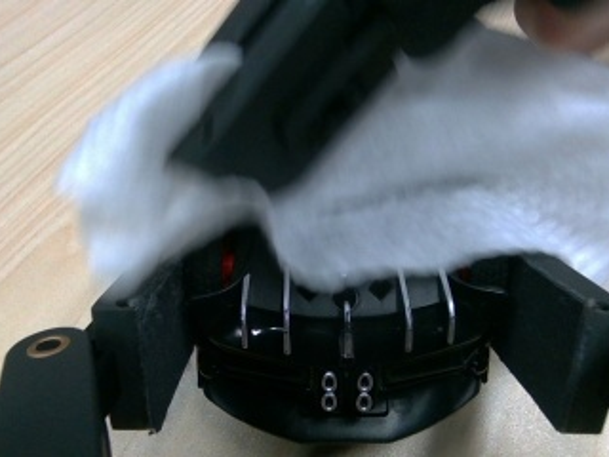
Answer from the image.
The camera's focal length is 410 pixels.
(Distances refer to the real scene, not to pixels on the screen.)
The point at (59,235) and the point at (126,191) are 10.5 cm apart.
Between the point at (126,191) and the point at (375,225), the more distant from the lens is the point at (375,225).
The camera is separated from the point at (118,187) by 6.4 cm.
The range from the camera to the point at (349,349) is 7.1 cm.
